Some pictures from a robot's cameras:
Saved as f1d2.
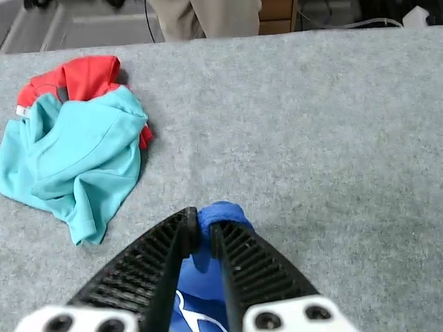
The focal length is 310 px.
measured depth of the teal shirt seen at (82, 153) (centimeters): 39.3
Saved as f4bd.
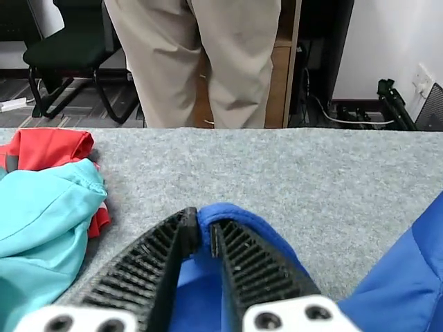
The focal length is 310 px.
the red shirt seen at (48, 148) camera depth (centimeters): 36.9
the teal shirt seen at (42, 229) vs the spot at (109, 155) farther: spot at (109, 155)
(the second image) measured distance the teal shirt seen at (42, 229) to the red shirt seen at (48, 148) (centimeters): 11.3
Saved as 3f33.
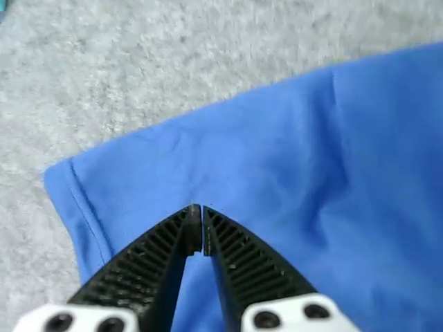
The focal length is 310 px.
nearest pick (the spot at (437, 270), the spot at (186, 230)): spot at (186, 230)
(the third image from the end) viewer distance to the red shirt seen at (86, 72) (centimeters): 43.6
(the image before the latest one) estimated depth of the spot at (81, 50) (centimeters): 140.0
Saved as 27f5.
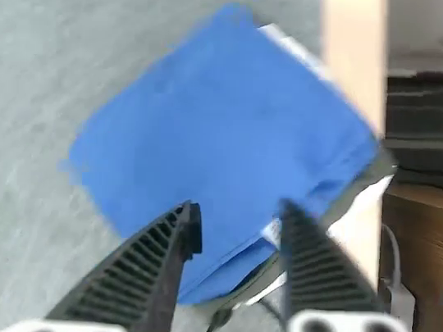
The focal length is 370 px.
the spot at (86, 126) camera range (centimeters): 29.7
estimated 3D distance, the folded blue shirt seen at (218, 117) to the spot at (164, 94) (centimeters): 4.5
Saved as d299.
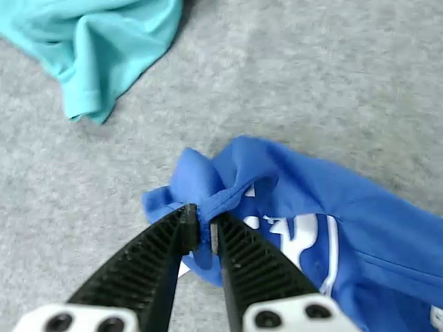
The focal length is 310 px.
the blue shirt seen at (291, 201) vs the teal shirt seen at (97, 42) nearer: blue shirt
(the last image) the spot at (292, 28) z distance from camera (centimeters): 28.0
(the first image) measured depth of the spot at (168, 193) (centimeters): 40.7
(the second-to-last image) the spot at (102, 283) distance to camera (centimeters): 9.3
